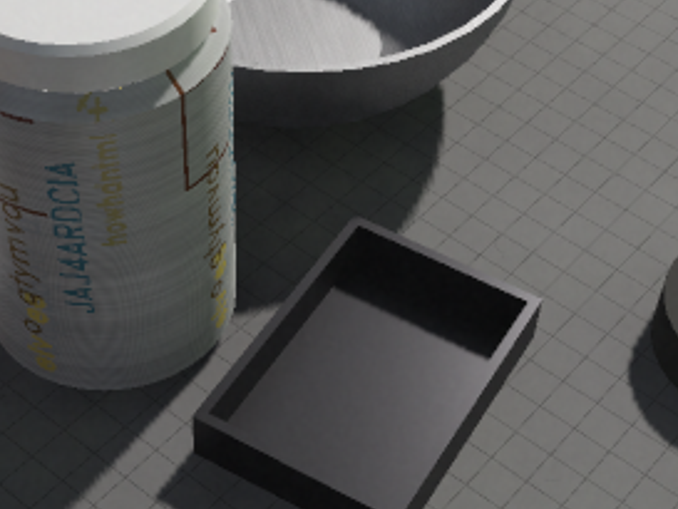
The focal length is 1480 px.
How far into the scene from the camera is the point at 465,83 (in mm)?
544

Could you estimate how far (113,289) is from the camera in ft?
1.322

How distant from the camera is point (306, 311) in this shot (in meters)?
0.458

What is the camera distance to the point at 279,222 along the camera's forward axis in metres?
0.493

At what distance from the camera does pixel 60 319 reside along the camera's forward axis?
413 millimetres

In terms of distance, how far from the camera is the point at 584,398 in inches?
17.69

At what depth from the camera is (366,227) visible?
46.8 centimetres

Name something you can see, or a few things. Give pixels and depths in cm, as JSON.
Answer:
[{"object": "jar", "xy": [90, 125], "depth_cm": 35.8}]

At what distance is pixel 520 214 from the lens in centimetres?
50.0
